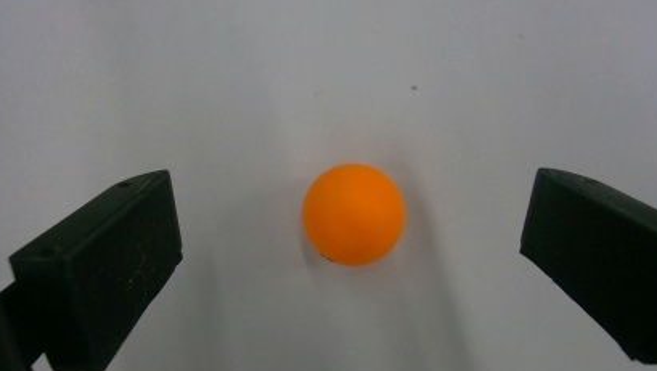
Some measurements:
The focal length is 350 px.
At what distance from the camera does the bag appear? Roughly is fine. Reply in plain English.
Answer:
I can't spot any bag.
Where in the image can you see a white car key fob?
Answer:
The camera can't see the white car key fob from here.
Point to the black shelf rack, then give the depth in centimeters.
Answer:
There isn't a black shelf rack in this view.
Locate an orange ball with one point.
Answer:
(354, 214)
